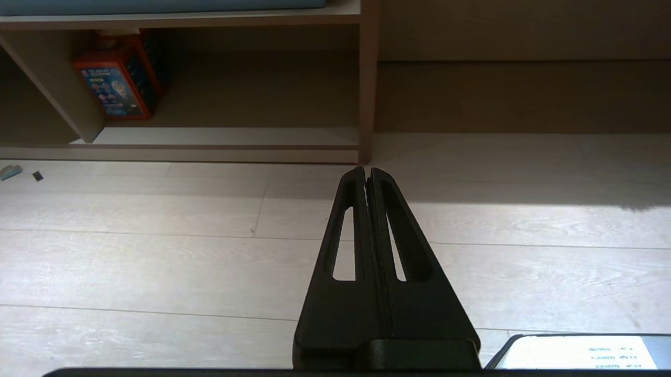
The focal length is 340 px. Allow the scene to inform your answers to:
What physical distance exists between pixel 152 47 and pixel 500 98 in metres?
1.13

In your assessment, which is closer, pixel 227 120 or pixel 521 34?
pixel 227 120

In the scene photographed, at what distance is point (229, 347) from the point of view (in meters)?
0.69

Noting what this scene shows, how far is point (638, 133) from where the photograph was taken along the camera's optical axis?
1.01 meters

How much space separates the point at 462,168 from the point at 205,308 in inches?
29.47

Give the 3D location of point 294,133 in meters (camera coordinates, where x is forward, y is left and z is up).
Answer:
(0.970, 0.124, 0.167)

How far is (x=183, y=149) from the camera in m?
0.97

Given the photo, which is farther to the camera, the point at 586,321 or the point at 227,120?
the point at 227,120

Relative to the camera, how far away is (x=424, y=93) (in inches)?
45.93

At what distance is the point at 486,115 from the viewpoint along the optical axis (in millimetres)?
1087

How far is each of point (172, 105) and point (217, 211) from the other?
16.52 inches

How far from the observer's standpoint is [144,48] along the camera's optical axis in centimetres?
100.3

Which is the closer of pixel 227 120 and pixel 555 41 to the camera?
pixel 227 120

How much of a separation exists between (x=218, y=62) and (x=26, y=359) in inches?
38.87

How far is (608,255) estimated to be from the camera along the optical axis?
0.78 meters

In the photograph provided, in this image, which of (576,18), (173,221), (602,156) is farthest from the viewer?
(576,18)

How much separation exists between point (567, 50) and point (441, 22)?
469 mm

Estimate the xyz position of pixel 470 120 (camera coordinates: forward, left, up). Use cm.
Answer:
(107.7, -41.7, 22.5)

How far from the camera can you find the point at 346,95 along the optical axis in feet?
3.49

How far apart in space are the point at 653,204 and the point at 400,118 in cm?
69.7

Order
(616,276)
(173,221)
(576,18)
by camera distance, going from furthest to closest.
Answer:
(576,18) → (173,221) → (616,276)

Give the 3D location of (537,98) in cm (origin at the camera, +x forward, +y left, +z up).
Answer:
(112.7, -65.8, 30.9)

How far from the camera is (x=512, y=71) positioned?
4.000 ft
